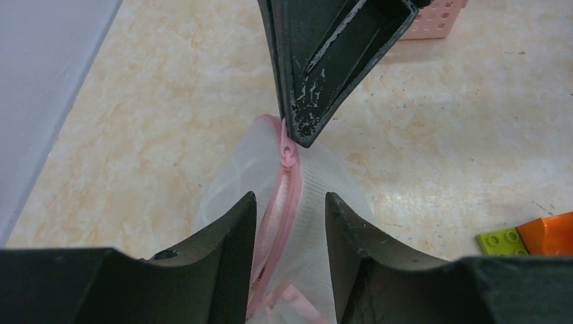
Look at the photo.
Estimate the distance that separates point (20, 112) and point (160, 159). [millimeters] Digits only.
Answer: 220
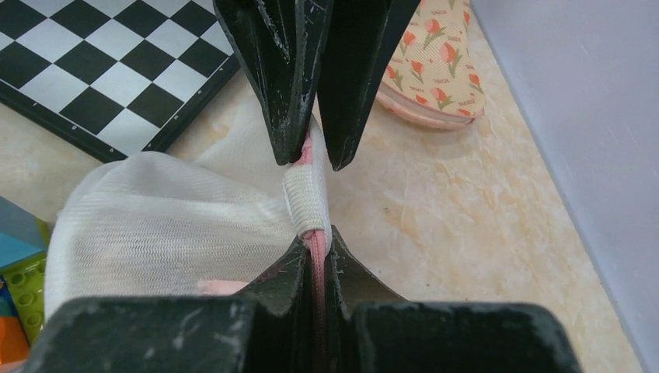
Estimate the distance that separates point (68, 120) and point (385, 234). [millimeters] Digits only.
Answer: 304
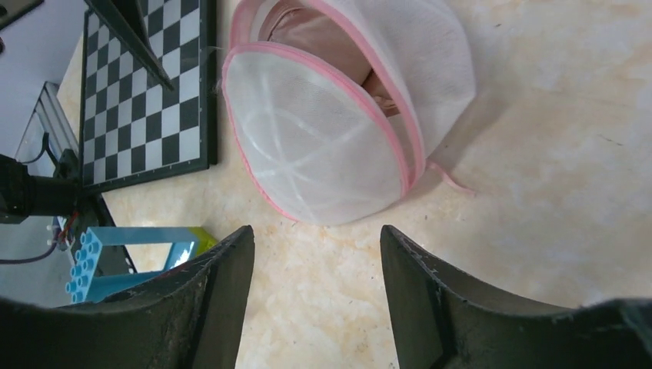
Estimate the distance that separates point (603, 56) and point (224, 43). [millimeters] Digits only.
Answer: 354
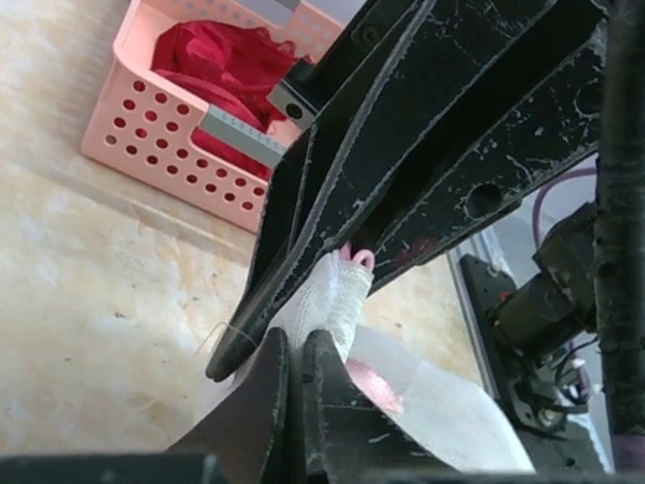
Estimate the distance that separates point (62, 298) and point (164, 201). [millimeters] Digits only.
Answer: 125
